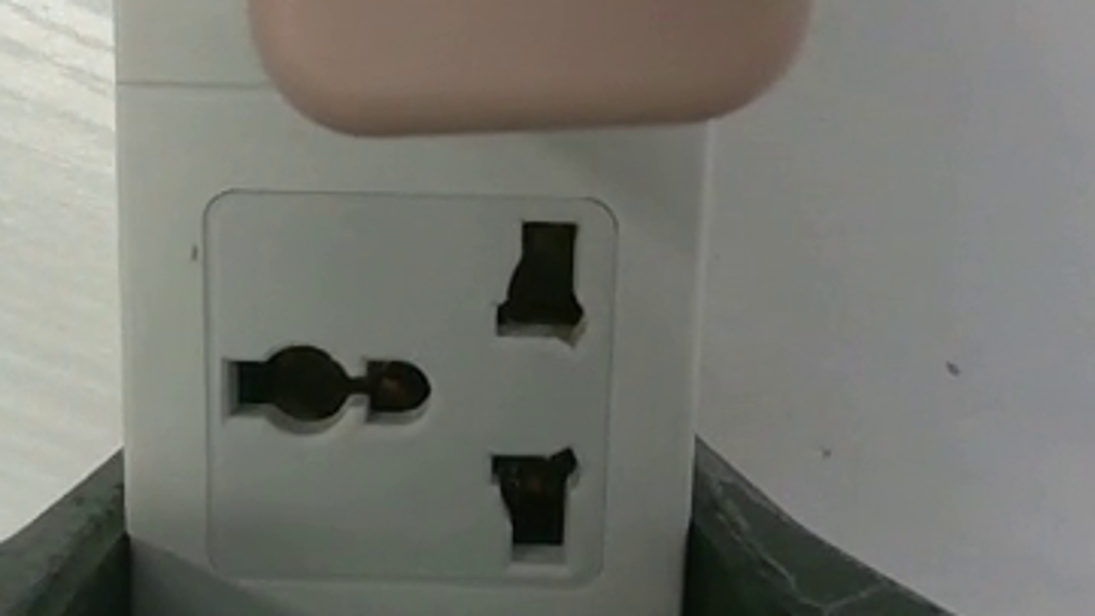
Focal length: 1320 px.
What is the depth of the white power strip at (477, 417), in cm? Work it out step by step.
Real span ~ 4.7 cm
Opposite edges: (127, 424), (694, 414)
Span in pixels = sqrt((694 - 127)**2 + (424 - 414)**2) = 567 px
Distance from the camera = focal length * real span / span in pixels = 1320 * 4.7 / 567 = 10.9 cm
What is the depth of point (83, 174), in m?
0.17
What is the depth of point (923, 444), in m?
0.18
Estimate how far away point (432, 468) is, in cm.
10.8
